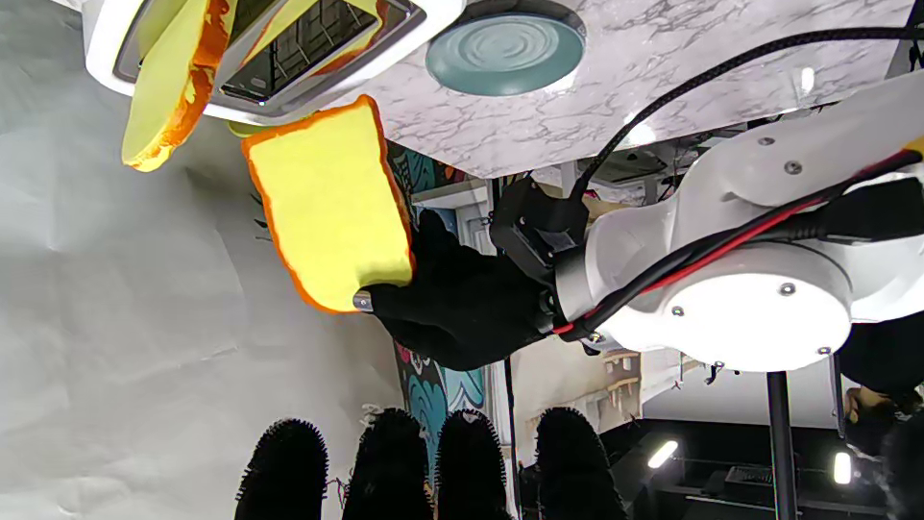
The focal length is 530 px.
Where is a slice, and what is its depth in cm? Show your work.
Pixel: (318, 160)
Edges: (306, 118), (362, 286)
Apparent span = √((362 - 306)² + (286 - 118)²) = 177 px
Real span ≈ 11.6 cm
Distance = focal length × real span / apparent span = 530 × 11.6 / 177 = 34.7 cm
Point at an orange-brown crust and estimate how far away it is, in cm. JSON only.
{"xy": [304, 122], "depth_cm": 33.9}
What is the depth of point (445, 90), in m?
0.721
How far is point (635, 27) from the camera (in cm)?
58.9
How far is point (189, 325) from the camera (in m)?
0.810
